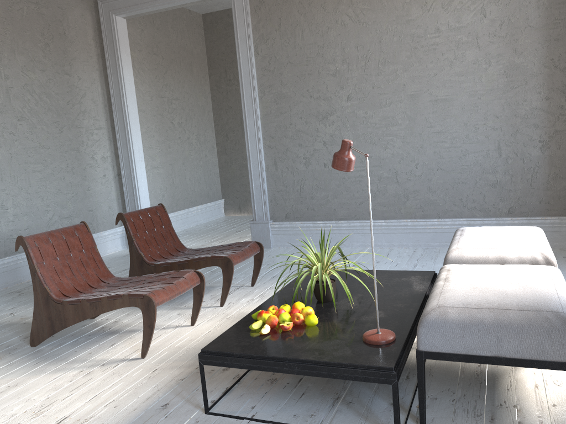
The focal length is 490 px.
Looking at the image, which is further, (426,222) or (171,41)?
(171,41)

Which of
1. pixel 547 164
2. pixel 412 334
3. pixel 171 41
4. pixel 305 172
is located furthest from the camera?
pixel 171 41

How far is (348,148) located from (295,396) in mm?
1134

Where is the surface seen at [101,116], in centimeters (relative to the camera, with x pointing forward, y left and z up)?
(584, 241, 114)

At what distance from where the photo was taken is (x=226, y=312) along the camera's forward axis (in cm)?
341

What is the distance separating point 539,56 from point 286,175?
262 centimetres

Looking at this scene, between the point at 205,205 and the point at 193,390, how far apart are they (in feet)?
18.5

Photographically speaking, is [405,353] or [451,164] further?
[451,164]

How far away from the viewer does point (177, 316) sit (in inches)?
135

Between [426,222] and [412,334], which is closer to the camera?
[412,334]

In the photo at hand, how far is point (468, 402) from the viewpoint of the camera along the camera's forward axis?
204 centimetres

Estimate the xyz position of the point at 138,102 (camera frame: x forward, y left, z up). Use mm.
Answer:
(6442, 2180, 1444)

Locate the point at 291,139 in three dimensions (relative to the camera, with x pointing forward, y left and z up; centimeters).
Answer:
(516, 14, 77)

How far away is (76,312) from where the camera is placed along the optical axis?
9.50 feet

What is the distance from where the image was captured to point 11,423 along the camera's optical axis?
7.17ft

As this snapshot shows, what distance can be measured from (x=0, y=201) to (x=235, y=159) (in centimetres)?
395

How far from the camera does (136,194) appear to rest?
5.98 meters

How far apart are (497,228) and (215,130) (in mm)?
5853

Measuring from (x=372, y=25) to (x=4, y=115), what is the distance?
362 cm

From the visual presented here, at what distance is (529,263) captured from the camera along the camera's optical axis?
2586 mm

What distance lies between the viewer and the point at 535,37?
419 cm

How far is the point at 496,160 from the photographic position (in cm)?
446

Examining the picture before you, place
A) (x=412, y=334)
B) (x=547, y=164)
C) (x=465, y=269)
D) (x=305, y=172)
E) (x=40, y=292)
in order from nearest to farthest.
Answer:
(x=412, y=334) < (x=465, y=269) < (x=40, y=292) < (x=547, y=164) < (x=305, y=172)
